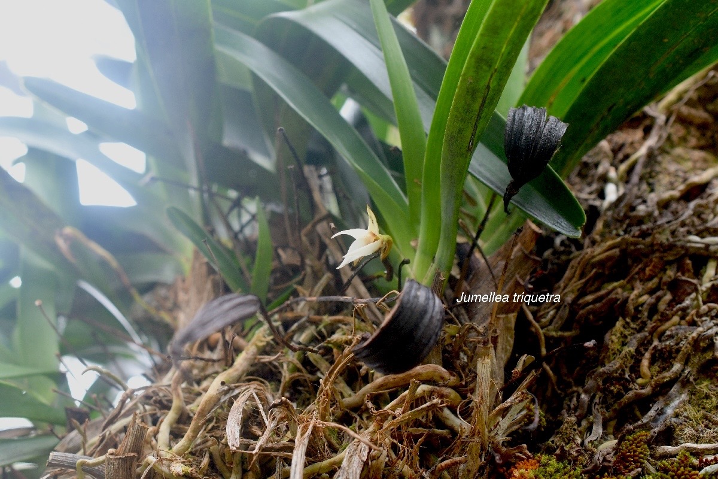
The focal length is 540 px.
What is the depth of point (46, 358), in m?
0.36
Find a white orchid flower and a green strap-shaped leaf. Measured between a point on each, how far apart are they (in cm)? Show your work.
White orchid flower: at (366, 241), depth ≈ 19.9 cm
Green strap-shaped leaf: at (323, 124), depth ≈ 28.5 cm
Offset across the image ≈ 6.5 cm
Depth offset = 28.5 - 19.9 = 8.6 cm
Straight-line distance = √(offset across the image² + depth offset²) = √(6.5² + 8.6²) = 10.8 cm
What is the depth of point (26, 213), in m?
0.38
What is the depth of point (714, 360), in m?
0.23
